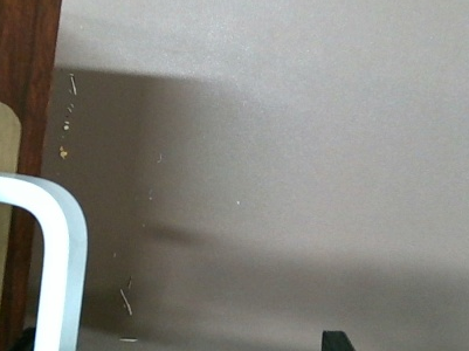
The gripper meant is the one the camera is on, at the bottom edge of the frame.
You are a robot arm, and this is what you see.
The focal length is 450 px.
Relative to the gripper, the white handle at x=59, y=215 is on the left.
